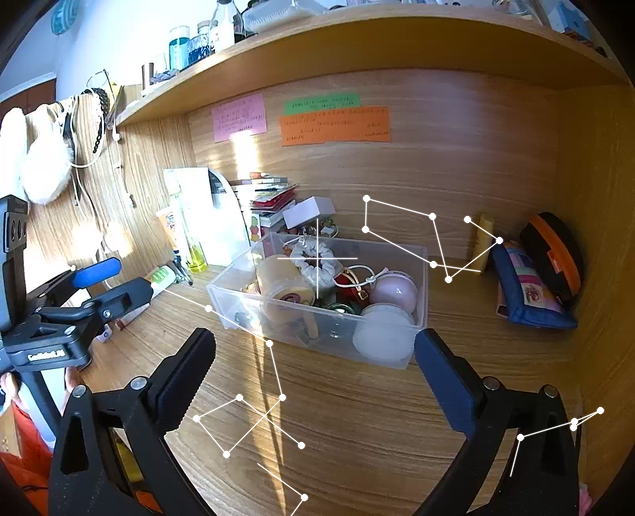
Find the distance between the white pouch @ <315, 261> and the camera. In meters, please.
About 0.306 meters.
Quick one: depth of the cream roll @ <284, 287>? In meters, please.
About 0.274 meters.
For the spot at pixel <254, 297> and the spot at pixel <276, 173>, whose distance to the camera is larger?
The spot at pixel <276, 173>.
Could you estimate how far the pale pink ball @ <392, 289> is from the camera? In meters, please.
About 0.276 meters.
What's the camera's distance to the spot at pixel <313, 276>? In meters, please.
About 0.290 meters.
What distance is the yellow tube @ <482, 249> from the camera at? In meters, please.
About 0.337 meters.
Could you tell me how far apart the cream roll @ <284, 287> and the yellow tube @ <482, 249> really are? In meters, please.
About 0.321 meters.
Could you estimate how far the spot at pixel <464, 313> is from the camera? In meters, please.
About 0.298 meters.
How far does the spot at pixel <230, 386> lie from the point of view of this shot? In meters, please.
About 0.247 meters.
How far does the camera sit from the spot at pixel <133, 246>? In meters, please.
About 0.418 meters.
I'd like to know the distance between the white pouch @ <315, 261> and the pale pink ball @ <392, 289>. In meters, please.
About 0.101 meters.
